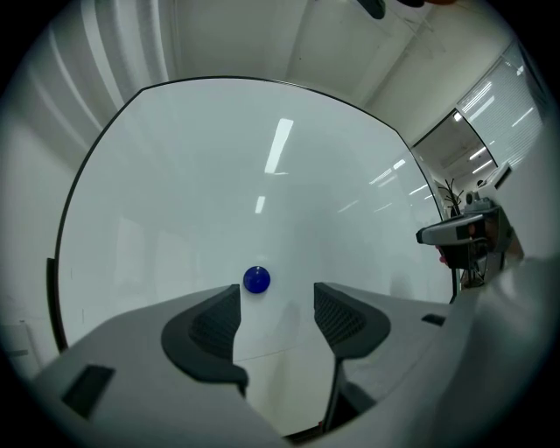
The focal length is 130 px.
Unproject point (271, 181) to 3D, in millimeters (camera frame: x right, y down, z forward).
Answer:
(-11, -59, 190)

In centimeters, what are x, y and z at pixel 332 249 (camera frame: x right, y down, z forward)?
(7.5, 4.1, 17.9)

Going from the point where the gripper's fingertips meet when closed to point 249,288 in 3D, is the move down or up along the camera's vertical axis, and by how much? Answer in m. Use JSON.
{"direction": "down", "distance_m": 0.022}

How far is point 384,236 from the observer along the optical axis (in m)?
0.214

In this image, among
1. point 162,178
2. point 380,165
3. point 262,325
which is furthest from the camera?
point 380,165

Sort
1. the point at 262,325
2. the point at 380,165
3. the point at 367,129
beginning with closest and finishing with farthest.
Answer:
the point at 262,325
the point at 380,165
the point at 367,129

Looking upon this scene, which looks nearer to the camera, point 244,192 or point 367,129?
point 244,192

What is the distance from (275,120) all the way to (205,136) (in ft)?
0.483

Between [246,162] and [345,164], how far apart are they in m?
0.197

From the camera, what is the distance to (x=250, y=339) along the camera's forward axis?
121 mm

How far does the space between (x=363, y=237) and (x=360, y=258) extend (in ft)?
0.120

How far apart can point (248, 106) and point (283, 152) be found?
167mm

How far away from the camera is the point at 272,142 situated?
0.218 metres

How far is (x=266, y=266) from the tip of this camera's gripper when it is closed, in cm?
4.9

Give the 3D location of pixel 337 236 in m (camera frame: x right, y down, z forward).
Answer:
(0.087, 0.023, 0.188)

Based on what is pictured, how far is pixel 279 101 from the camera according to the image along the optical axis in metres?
0.277

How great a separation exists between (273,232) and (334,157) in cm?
20.3

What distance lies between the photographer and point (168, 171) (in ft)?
0.516

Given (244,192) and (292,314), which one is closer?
(292,314)

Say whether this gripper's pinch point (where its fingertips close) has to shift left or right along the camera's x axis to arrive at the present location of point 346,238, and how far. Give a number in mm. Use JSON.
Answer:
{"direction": "right", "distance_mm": 97}

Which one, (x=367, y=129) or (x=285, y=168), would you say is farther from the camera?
(x=367, y=129)

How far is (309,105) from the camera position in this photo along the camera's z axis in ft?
1.005

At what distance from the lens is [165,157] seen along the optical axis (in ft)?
0.534

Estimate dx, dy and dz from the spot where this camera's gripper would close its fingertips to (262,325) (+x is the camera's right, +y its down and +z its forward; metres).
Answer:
(-0.028, 0.067, 0.020)

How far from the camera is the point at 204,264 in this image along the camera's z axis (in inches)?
5.38

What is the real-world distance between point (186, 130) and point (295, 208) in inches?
9.60

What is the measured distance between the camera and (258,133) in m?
0.218
